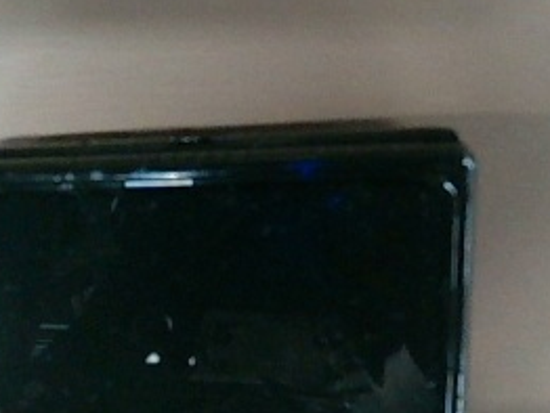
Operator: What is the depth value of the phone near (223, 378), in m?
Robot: 0.115 metres
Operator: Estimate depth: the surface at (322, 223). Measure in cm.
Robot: 10.4 centimetres
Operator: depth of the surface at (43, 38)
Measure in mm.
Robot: 113 millimetres
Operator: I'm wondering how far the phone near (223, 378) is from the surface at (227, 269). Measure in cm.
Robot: 1.7 centimetres
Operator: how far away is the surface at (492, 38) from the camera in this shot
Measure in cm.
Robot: 11.0 centimetres
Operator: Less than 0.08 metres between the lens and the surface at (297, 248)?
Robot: no
